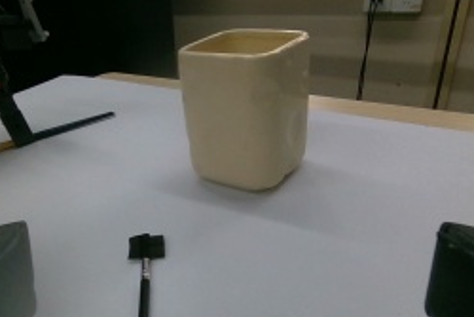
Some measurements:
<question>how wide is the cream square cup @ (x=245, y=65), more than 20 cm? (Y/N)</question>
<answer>N.</answer>
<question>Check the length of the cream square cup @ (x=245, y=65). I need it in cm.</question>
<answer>13.7 cm.</answer>
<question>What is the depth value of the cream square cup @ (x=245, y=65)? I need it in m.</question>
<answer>0.277 m.</answer>
